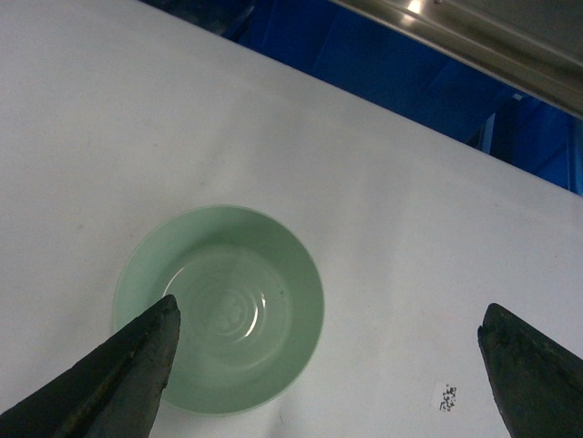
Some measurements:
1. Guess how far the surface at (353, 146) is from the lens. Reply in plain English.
In this image, the depth of the surface at (353, 146) is roughly 12.9in.
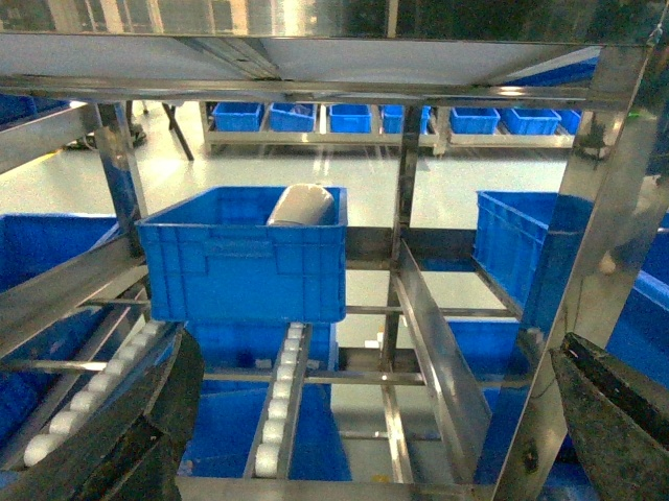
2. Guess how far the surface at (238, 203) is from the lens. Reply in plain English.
In this image, the depth of the surface at (238, 203) is roughly 40.5in.
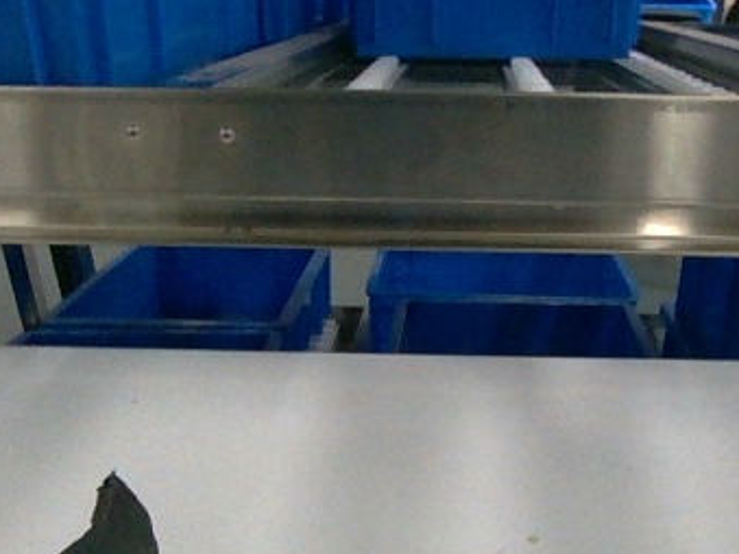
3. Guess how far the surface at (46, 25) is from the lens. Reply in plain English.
In this image, the depth of the surface at (46, 25) is roughly 22.2in.
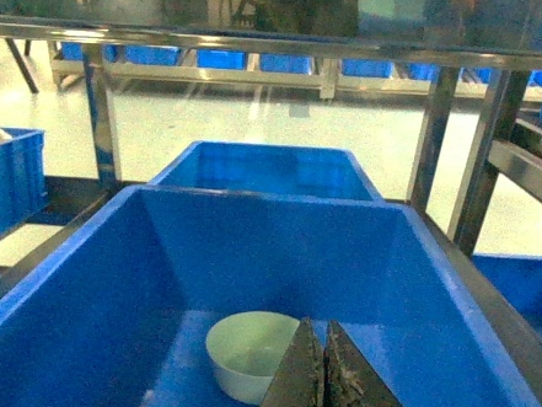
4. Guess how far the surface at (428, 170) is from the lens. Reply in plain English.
In this image, the depth of the surface at (428, 170) is roughly 38.9in.
